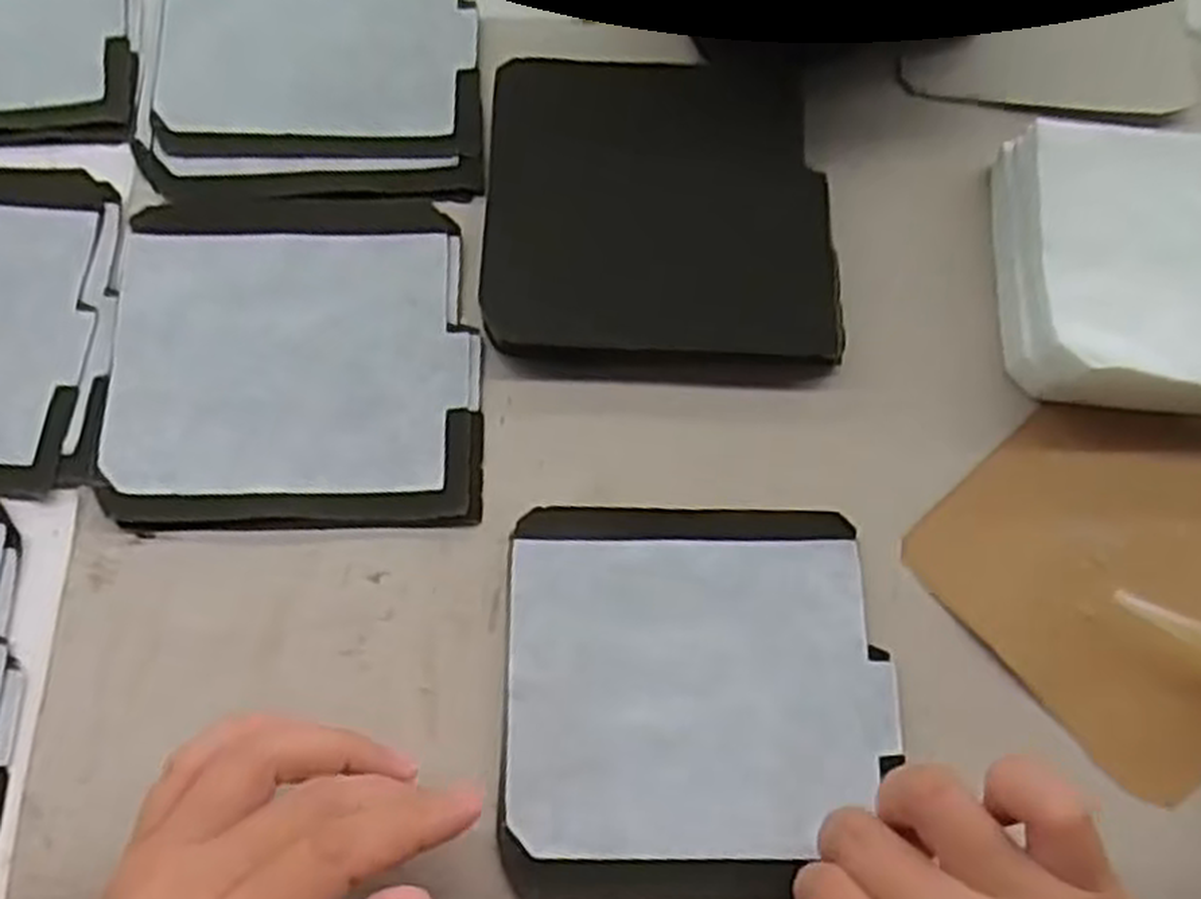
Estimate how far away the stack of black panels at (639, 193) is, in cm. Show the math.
Endpoints: (484, 218), (830, 218)
True span ≈ 13.7 cm
Span in pixels = 830 − 484 = 346 px
Focal length ≈ 970 px
Depth = focal length × true span / span in pixels = 970 × 13.7 / 346 = 38.4 cm
